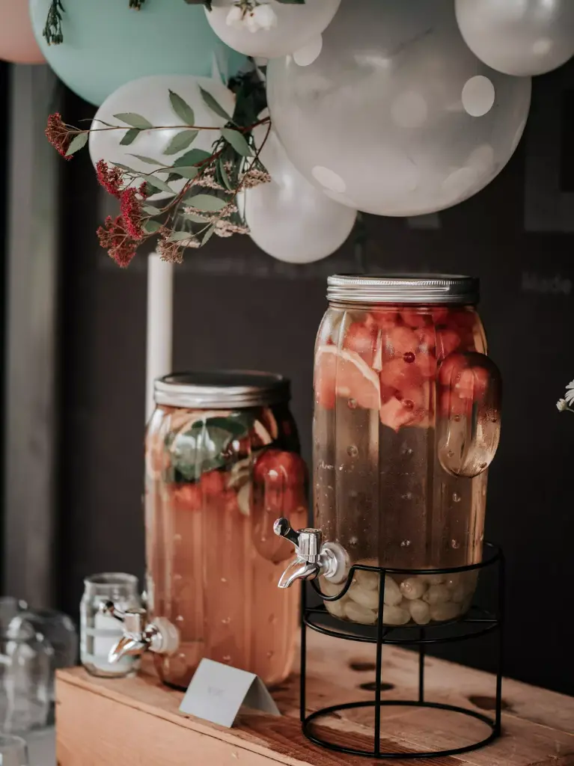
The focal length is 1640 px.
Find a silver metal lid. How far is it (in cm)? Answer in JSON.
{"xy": [402, 288], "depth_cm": 130.8}
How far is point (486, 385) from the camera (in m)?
1.284
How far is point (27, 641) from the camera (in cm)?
186.4
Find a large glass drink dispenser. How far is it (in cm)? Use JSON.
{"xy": [399, 447], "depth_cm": 131.1}
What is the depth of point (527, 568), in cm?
161.4
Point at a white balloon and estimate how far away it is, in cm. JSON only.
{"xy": [156, 114], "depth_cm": 138.5}
